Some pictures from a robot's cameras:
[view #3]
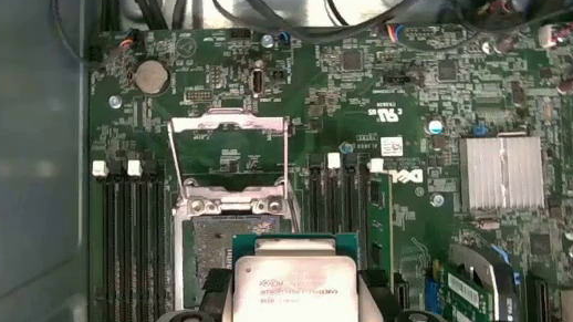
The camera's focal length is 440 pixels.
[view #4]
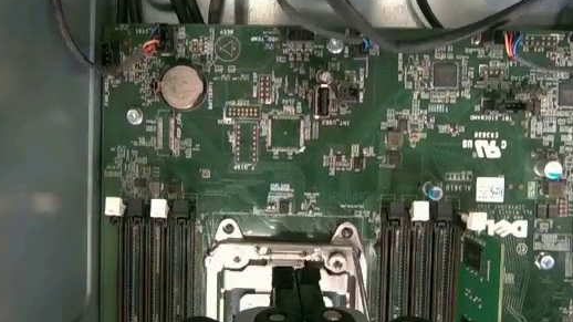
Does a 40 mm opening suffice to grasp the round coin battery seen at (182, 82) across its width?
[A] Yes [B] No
A
